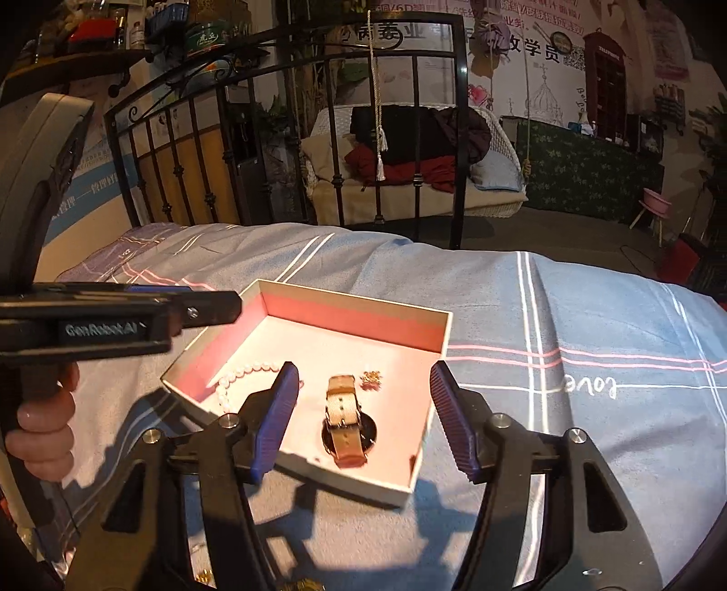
1. How far does the tan strap at (346, 418) lie from the point of view of this shot?
a: 10.1cm b: 14.6cm c: 21.3cm d: 6.9cm
b
2. How far back from the lens is the open pink-lined box at (355, 318)?
a: 46.4cm b: 26.2cm
b
3. Of the two, the small gold trinket at (371, 378) and pixel (571, 119), which one is farther back?
a: pixel (571, 119) b: the small gold trinket at (371, 378)
a
4. Say whether pixel (593, 243) sits closer to the lens than pixel (180, 118) does.
a: Yes b: No
b
5. what depth is pixel (152, 458) at
a: 2.7cm b: 0.8cm c: 5.0cm d: 1.5cm
c
